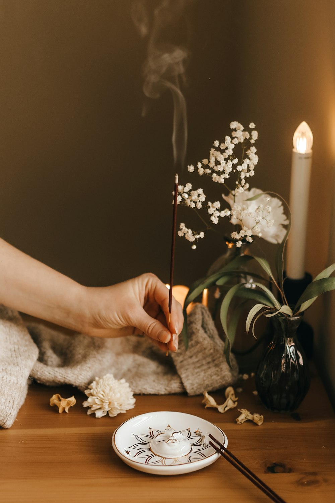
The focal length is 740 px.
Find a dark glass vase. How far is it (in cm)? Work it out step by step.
Position in the image: (283, 368)
Edges: (280, 411), (287, 317)
Apparent span = sqrt((287 - 280)^2 + (411 - 317)^2) = 94 px
Physical span: about 10.7 cm
Distance from the camera = focal length * physical span / apparent span = 740 * 10.7 / 94 = 84.2 cm
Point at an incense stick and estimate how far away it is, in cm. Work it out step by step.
Position in the image: (172, 253)
Edges: (168, 354), (177, 174)
Apparent span = sqrt((177 - 168)^2 + (354 - 174)^2) = 180 px
Physical span: about 18.6 cm
Distance from the camera = focal length * physical span / apparent span = 740 * 18.6 / 180 = 76.5 cm
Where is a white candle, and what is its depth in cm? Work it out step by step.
Position in the image: (299, 201)
Edges: (295, 277), (303, 122)
Apparent span = sqrt((303 - 295)^2 + (277 - 122)^2) = 155 px
Physical span: about 18.7 cm
Distance from the camera = focal length * physical span / apparent span = 740 * 18.7 / 155 = 89.3 cm
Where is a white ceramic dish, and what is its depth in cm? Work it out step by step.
Position in the image: (170, 424)
Edges: (112, 442), (227, 443)
Apparent span = sqrt((227 - 112)^2 + (443 - 442)^2) = 115 px
Physical span: about 12.1 cm
Distance from the camera = focal length * physical span / apparent span = 740 * 12.1 / 115 = 77.9 cm
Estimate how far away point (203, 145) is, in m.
1.107
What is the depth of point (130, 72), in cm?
107.1
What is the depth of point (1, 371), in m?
0.836
